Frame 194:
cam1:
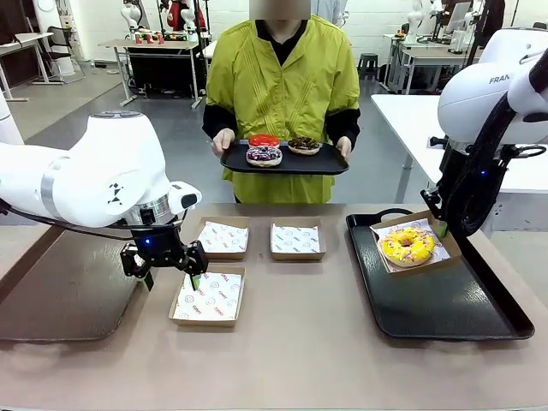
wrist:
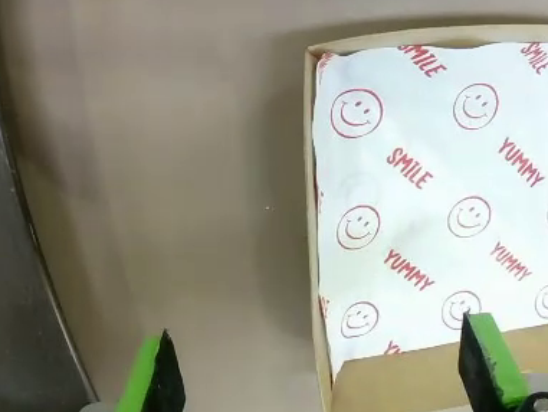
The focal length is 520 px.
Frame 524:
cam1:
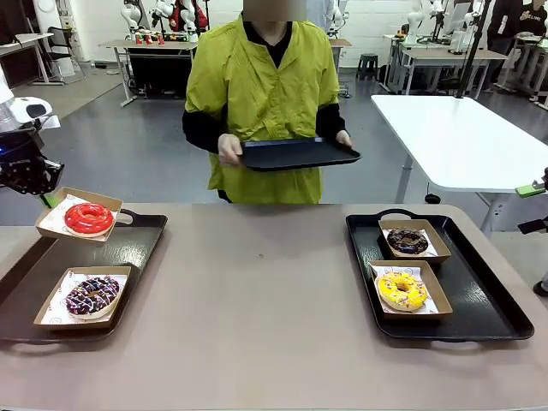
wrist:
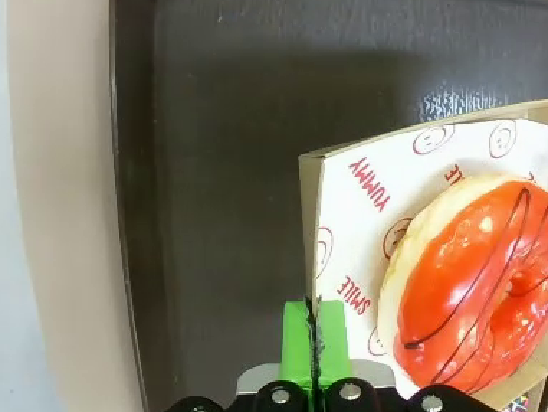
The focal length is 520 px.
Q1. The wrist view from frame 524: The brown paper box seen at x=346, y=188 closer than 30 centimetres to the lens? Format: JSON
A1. {"answer": true}

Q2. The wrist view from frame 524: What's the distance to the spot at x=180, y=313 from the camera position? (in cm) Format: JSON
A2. {"answer_cm": 31.5}

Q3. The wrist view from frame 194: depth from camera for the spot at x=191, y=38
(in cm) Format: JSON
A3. {"answer_cm": 16.3}

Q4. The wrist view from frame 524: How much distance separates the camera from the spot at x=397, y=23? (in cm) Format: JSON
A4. {"answer_cm": 26.9}

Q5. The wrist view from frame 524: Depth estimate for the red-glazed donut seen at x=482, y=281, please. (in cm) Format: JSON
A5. {"answer_cm": 15.8}

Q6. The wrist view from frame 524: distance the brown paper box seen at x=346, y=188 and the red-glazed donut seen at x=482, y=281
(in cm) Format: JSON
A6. {"answer_cm": 5.7}

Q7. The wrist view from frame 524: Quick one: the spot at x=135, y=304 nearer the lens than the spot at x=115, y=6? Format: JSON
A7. {"answer": false}

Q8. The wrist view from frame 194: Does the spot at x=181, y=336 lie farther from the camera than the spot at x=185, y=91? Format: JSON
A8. {"answer": true}

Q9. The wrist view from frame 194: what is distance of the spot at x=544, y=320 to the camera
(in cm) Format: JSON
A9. {"answer_cm": 21.7}

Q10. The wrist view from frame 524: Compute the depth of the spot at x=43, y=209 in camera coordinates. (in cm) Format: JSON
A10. {"answer_cm": 29.3}

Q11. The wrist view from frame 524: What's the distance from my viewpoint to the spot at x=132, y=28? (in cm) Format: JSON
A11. {"answer_cm": 25.3}

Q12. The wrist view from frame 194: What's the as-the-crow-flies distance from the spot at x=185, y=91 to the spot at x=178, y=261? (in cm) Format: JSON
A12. {"answer_cm": 6.5}

